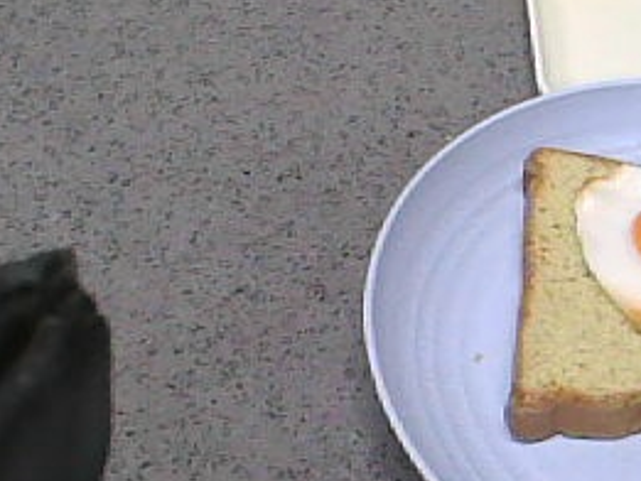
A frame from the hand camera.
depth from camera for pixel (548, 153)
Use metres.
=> 0.44
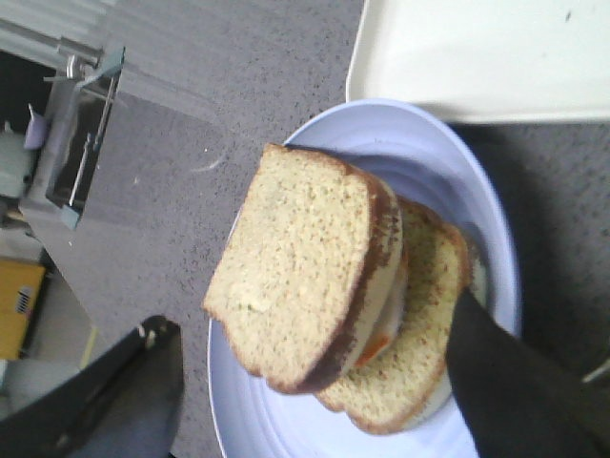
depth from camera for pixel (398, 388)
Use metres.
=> 0.20
